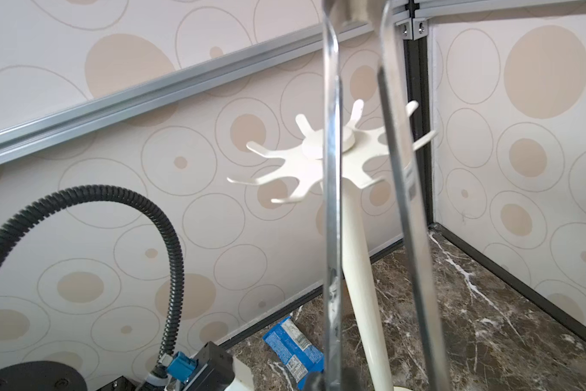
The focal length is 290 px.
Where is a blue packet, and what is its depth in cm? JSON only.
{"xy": [291, 345], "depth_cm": 51.6}
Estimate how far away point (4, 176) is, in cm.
36.6
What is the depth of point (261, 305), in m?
0.646
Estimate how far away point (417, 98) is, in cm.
55.2
